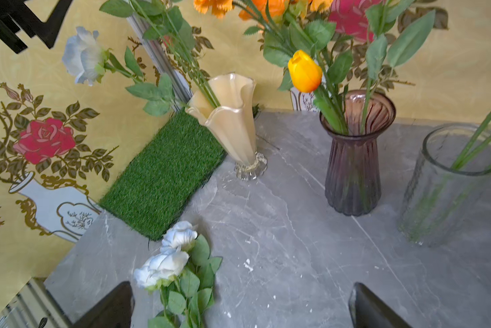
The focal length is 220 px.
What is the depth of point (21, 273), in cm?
60.3
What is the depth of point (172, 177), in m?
0.675
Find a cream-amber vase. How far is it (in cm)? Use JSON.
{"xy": [229, 120], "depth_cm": 42.7}
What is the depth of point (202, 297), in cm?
43.2
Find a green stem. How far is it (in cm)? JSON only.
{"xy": [475, 135], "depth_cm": 25.8}
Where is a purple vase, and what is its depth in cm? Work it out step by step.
Position in the image: (353, 183)
Edges: (339, 212), (362, 90)
Span in pixels = √((362 - 339)² + (212 - 90)²) = 124 px
Actual span ≈ 21.8 cm
Distance = focal length × actual span / span in pixels = 220 × 21.8 / 124 = 38.7 cm
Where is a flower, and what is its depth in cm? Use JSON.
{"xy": [47, 140], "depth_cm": 59.7}
